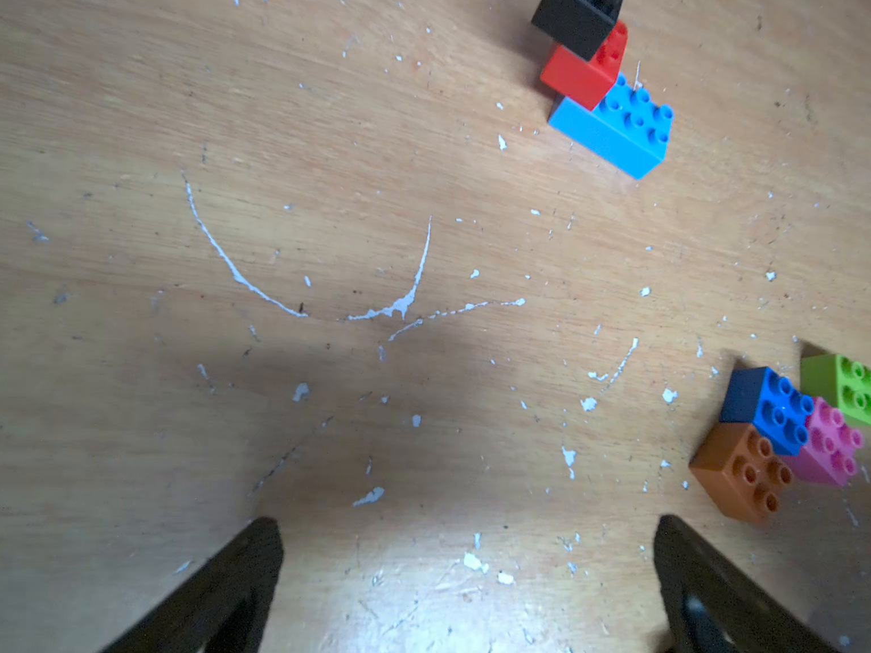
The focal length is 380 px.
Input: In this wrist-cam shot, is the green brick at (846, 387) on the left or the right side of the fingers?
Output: Right, I think.
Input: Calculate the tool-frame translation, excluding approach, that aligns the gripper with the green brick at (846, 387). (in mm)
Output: You'd move 221 mm to the right and 43 mm down.
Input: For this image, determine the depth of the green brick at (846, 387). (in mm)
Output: 217 mm from the camera.
